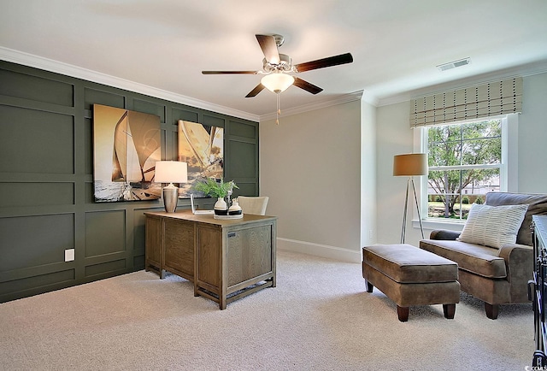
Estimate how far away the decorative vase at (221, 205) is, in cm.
284.6
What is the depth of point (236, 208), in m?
2.840
